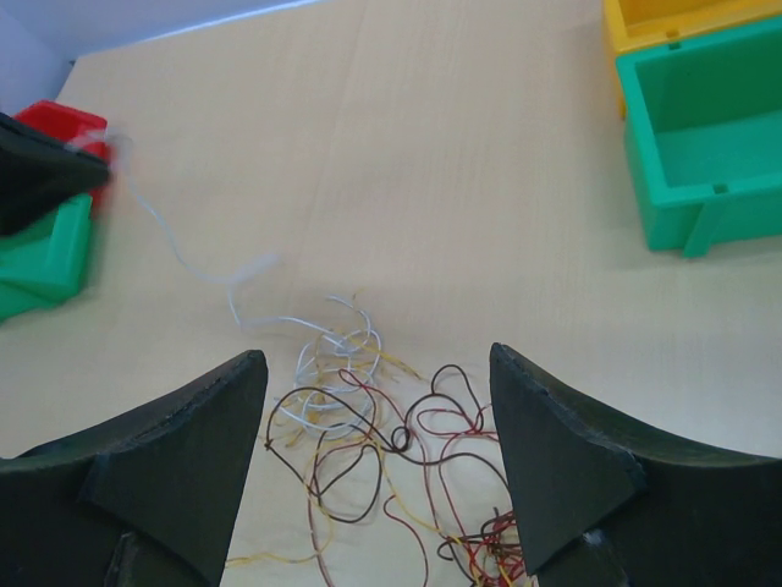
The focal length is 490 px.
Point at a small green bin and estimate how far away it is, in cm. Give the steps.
Position in the image: (704, 94)
Edges: (699, 37), (719, 241)
Span in the image = sqrt((719 - 699)**2 + (241 - 37)**2) = 205 px
Real span ~ 13.0 cm
Distance = focal length * real span / span in the image = 490 * 13.0 / 205 = 31.1 cm
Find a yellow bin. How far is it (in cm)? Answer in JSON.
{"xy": [637, 25], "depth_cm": 41.0}
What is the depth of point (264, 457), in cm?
37.9
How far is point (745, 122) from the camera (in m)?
0.35
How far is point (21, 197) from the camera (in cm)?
28.1
